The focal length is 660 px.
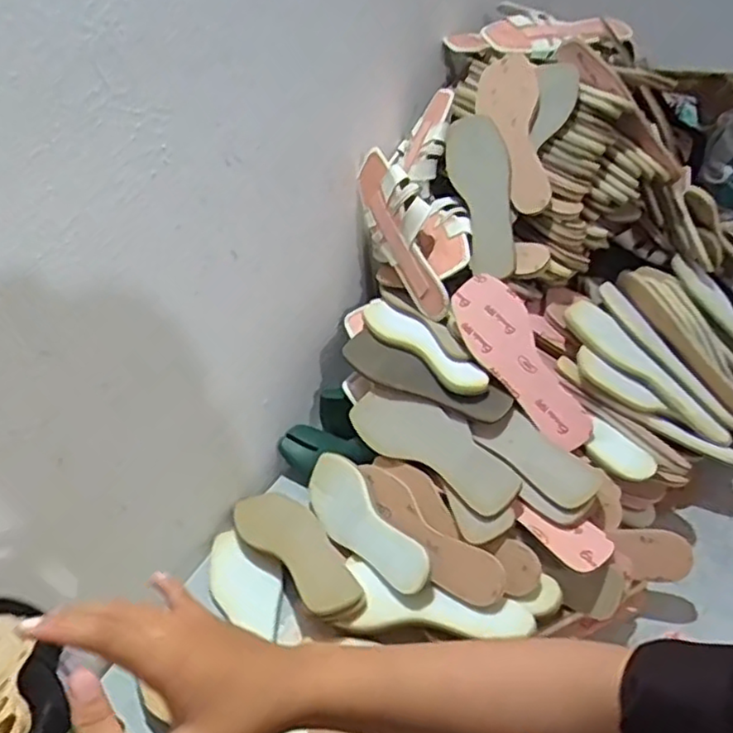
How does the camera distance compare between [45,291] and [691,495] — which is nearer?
[45,291]

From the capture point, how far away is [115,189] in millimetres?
579

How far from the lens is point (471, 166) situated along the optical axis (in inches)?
33.35

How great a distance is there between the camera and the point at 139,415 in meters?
0.667

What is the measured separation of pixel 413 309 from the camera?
890mm

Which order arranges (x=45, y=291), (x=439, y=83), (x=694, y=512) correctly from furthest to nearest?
(x=439, y=83)
(x=694, y=512)
(x=45, y=291)

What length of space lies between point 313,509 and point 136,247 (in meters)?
0.397

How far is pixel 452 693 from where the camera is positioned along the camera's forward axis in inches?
14.70

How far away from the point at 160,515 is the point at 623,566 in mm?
495

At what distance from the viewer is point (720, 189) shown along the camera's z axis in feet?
3.830

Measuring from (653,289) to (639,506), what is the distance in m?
0.276

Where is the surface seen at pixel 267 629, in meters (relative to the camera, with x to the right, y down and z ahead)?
(-0.111, 0.296, 0.743)

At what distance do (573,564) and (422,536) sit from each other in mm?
159

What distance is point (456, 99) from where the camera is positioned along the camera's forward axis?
91.4cm

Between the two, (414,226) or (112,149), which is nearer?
(112,149)

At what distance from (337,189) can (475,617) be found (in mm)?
555

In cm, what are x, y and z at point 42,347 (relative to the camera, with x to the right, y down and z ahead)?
(-27.1, -1.6, 55.1)

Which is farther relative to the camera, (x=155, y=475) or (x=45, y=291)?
(x=155, y=475)

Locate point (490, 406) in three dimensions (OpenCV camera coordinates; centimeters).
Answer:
(14.2, 4.6, 75.8)

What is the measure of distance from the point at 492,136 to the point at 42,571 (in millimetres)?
695

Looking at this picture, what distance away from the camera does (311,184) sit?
835 millimetres

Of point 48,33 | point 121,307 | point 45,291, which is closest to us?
point 48,33

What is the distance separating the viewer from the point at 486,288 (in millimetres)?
806
